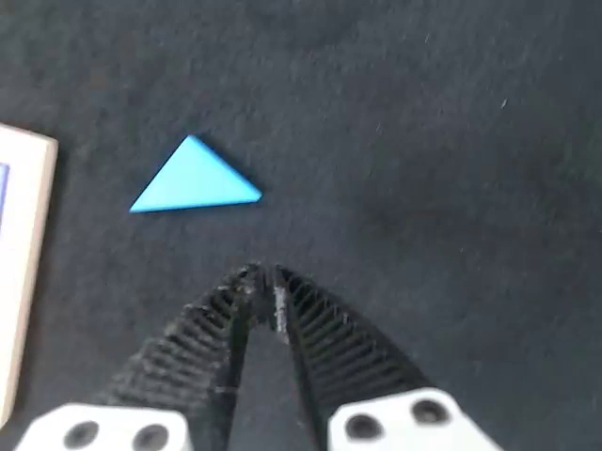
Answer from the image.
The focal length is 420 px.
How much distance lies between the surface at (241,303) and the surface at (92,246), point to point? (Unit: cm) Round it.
9
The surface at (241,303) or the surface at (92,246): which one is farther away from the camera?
surface at (92,246)
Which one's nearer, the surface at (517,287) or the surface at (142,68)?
surface at (142,68)
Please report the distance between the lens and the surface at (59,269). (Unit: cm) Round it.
17
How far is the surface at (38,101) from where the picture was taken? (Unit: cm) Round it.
15
